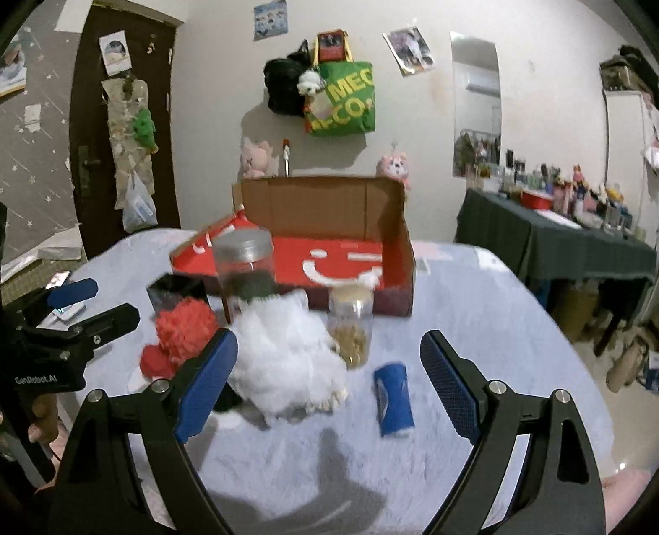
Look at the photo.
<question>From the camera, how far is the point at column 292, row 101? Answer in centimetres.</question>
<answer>106.0 cm</answer>
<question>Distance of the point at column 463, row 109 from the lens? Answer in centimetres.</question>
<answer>106.2 cm</answer>
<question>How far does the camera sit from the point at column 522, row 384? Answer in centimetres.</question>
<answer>19.4 cm</answer>
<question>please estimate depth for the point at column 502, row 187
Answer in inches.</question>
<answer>42.9 in</answer>
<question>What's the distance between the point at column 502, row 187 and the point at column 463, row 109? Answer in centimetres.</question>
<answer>46.6 cm</answer>
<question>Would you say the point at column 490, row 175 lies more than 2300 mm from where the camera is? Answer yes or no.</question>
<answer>No</answer>
